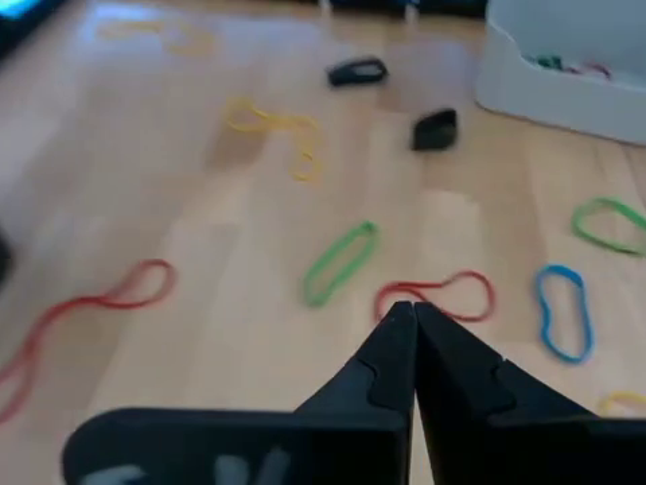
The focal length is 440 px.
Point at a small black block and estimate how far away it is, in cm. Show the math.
Location: (434, 130)
Endpoints: (413, 130), (456, 130)
Apparent span = 456 - 413 = 43 px
Physical span ≈ 3.8 cm
Depth = focal length · physical span / apparent span = 440 · 3.8 / 43 = 38.9 cm
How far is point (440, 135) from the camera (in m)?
0.38
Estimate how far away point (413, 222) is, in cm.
34.1
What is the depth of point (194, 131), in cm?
39.5
